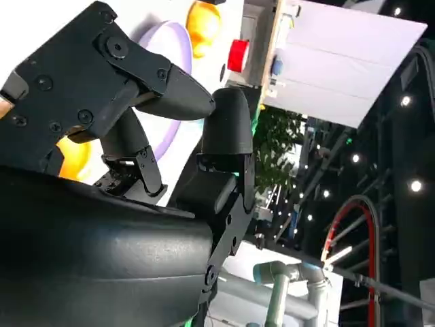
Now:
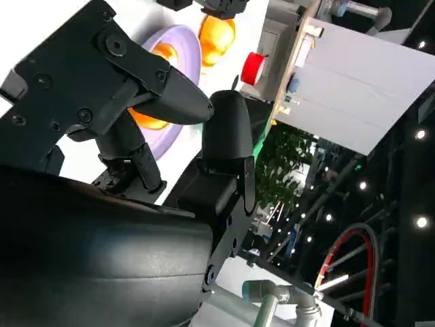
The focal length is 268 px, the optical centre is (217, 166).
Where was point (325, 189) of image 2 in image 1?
[320, 166]
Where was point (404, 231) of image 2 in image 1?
[399, 198]
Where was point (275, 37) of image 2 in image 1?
[254, 21]
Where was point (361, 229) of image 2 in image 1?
[359, 201]
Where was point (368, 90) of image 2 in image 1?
[351, 64]
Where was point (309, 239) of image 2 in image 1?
[310, 217]
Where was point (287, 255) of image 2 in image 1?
[290, 236]
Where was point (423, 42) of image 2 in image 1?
[399, 9]
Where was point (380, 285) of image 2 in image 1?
[384, 252]
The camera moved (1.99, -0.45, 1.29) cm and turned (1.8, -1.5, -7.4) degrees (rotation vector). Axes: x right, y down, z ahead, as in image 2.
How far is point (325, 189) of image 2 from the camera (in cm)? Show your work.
Same point in image 1: (320, 166)
Lens distortion: small
Corrected for the turn = (320, 166) rotated by (-1.8, 1.5, 7.4) degrees = (327, 188)
Shift in x = 327 - 325 = 2 px, too small to triangulate
Depth: about 525.5 cm
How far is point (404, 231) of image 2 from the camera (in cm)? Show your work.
Same point in image 1: (399, 198)
Lens distortion: small
Corrected for the turn = (399, 198) rotated by (-1.8, 1.5, 7.4) degrees = (404, 231)
Shift in x = 404 - 404 = 0 px, too small to triangulate
Depth: about 335.2 cm
